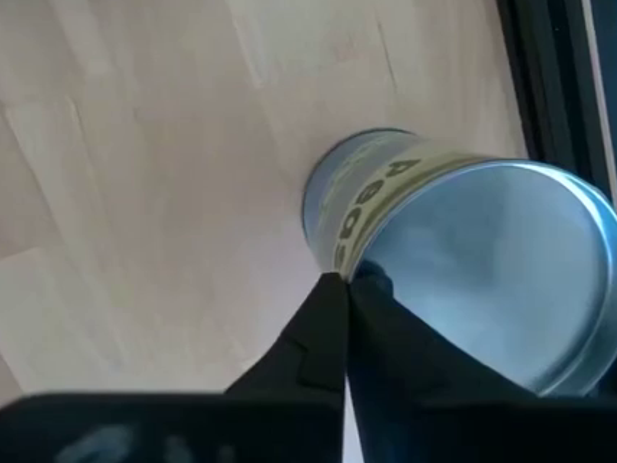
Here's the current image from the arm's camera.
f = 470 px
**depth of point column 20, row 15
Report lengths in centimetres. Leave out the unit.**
15.9

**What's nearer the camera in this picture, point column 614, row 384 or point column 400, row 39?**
point column 400, row 39

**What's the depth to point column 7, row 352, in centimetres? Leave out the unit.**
19.3

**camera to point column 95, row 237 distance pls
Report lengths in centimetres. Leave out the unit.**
18.4

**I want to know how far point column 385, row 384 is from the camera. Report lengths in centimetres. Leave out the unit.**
7.1

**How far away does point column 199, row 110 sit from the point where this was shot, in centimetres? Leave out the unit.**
17.5

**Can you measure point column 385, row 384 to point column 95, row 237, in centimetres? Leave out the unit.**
15.0

